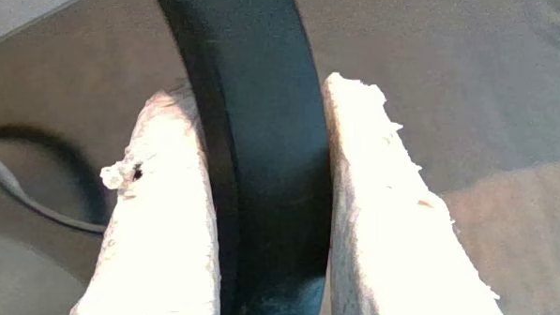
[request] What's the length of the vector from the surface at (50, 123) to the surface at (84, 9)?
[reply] About 155mm, straight-line.
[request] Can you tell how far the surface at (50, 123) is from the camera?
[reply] Its depth is about 754mm.
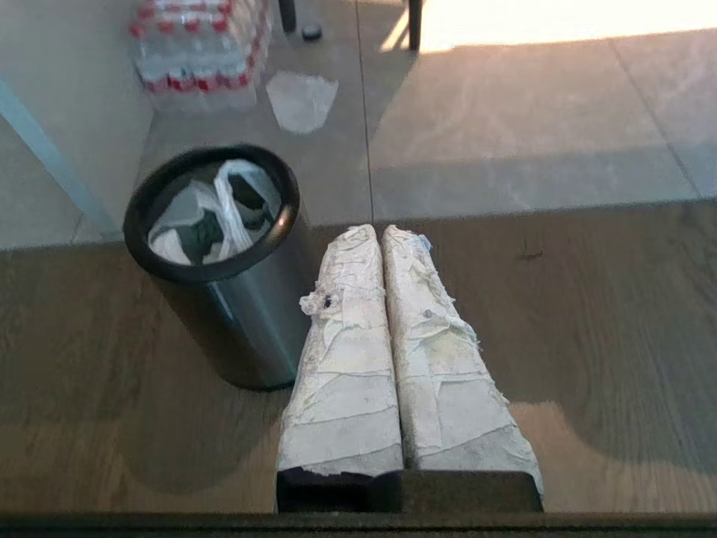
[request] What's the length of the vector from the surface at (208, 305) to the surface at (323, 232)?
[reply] About 419mm, straight-line.
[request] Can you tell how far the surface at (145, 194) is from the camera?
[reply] Its depth is about 582mm.
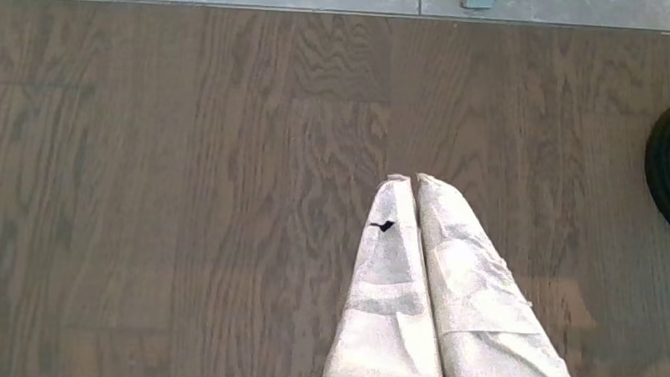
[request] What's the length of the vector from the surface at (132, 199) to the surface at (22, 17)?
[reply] About 311mm, straight-line.
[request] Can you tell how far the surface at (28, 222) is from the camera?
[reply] Its depth is about 700mm.
